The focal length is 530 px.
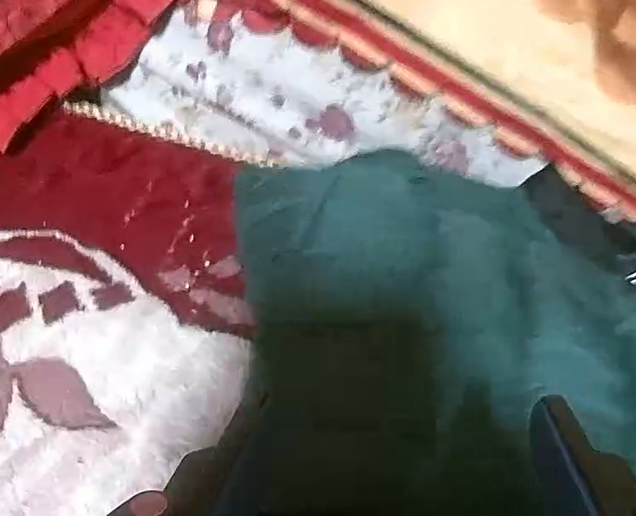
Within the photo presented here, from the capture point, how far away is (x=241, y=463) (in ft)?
0.303

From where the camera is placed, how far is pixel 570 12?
28.8 centimetres

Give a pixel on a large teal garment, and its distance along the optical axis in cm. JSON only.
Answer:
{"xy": [623, 337], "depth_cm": 20.6}

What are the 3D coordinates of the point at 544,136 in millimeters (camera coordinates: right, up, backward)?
(142, 80, -310)

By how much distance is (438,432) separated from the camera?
0.171 metres

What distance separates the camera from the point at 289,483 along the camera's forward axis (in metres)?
0.165

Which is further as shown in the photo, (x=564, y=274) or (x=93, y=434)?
(x=564, y=274)

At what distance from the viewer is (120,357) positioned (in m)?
0.233

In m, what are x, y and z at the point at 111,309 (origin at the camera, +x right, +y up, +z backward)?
(-0.105, -0.025, -0.252)

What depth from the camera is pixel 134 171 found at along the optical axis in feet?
1.027

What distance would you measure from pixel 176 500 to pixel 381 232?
157 mm

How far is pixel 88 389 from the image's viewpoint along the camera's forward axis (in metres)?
0.218

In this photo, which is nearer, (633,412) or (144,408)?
(633,412)

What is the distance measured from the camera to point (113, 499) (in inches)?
7.16

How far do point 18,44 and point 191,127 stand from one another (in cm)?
13.2

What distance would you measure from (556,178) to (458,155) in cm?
6.5

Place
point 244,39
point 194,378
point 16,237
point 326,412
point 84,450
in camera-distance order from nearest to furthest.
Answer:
point 326,412, point 84,450, point 194,378, point 16,237, point 244,39

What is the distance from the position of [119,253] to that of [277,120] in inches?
5.08
